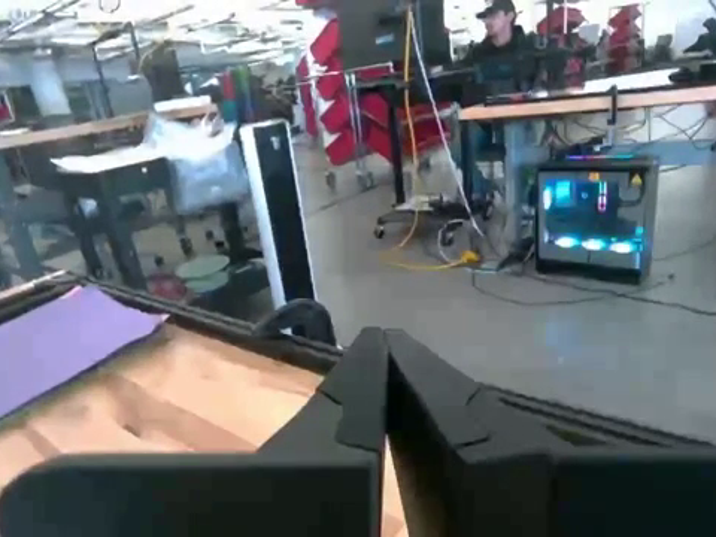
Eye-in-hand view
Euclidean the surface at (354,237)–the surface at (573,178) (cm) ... 159
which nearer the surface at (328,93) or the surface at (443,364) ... surface at (443,364)
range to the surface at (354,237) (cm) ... 351
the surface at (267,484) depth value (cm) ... 3
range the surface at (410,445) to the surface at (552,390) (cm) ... 180
